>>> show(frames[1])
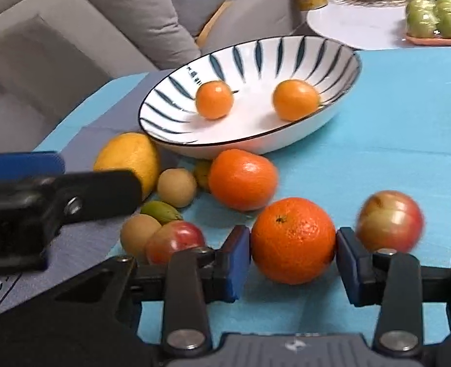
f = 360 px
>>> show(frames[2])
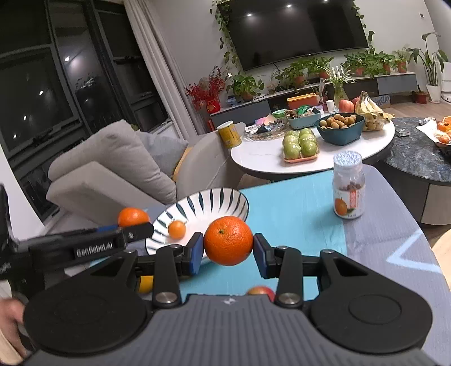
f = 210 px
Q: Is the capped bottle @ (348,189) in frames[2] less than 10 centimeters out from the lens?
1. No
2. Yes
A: 1.
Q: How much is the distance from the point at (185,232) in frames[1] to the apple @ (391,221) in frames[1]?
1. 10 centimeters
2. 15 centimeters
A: 1.
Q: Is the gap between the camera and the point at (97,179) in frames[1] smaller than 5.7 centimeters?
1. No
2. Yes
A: 1.
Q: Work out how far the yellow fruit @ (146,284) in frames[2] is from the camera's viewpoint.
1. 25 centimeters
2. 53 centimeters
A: 1.
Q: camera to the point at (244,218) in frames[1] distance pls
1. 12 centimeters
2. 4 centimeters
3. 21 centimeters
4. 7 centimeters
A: 3.
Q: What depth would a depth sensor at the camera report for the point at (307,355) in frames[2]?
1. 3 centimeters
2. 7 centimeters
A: 1.
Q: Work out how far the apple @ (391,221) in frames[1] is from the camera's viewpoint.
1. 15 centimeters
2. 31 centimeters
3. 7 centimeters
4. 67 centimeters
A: 1.
